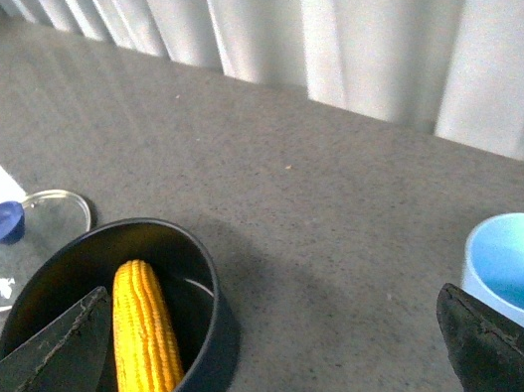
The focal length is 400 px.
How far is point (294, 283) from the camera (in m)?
0.368
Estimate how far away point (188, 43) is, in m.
0.670
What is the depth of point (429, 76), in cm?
43.8
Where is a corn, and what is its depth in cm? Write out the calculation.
Location: (150, 371)
Edge pixels: (114, 343), (175, 337)
Apparent size = sqrt((175 - 114)^2 + (343 - 337)^2) = 61 px
Real size: about 4.8 cm
Distance from the camera = focal length * real size / apparent size = 400 * 4.8 / 61 = 31.5 cm
